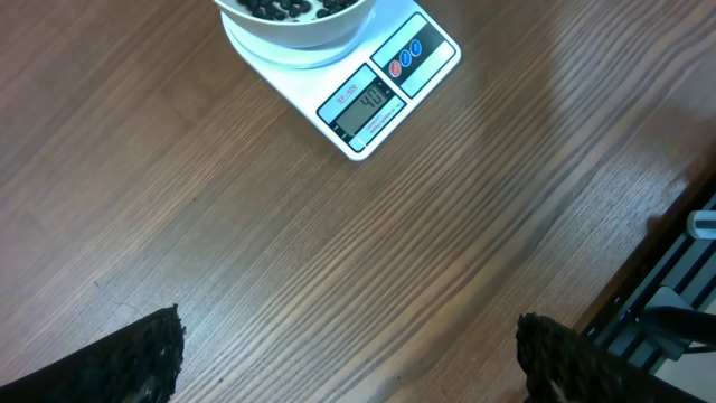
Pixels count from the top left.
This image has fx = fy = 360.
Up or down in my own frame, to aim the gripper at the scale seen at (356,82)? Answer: Up.
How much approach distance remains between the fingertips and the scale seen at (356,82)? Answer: 27.2 centimetres.
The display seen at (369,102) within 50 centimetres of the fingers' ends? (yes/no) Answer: Yes.
